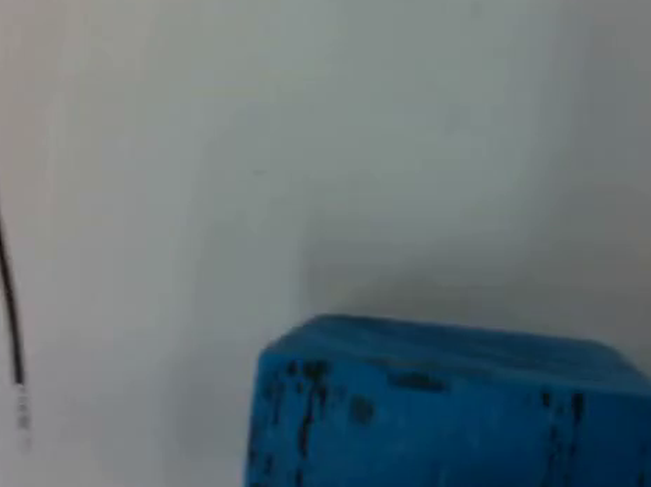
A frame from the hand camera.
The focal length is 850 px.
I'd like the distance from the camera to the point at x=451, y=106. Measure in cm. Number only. 15.4
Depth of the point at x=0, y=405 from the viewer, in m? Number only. 0.166
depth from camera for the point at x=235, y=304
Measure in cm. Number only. 15.9
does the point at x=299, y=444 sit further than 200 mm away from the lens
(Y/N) N
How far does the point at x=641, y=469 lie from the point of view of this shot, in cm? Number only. 9.7
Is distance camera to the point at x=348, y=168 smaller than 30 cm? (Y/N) Y
